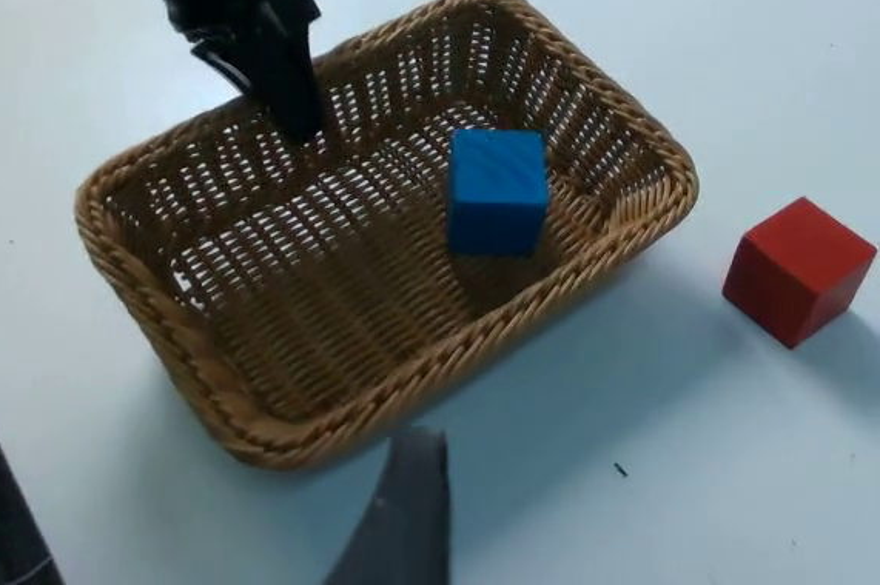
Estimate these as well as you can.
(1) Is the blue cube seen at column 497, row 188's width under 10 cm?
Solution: yep
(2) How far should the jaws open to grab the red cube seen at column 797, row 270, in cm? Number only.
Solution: 7.1
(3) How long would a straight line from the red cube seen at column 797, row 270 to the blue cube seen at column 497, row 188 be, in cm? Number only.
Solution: 15.9
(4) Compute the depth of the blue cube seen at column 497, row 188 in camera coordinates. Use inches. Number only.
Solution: 20.2
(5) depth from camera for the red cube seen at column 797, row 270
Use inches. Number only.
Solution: 19.1
